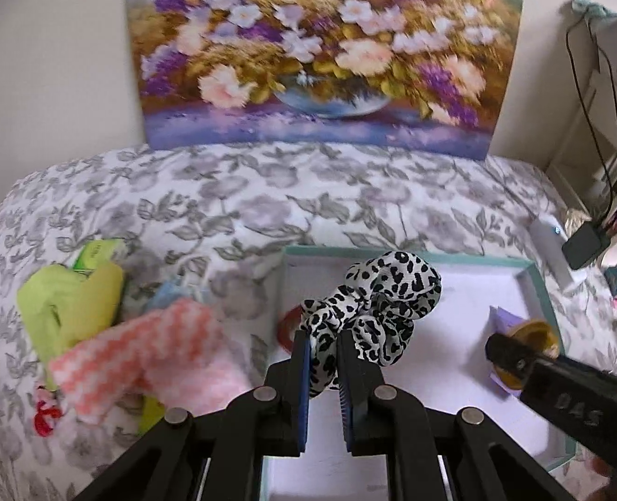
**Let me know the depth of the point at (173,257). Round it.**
29 cm

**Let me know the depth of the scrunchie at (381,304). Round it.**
14 cm

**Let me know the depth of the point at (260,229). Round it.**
31 cm

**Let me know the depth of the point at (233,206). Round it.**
34 cm

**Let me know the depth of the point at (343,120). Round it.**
40 cm

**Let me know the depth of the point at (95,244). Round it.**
27 cm

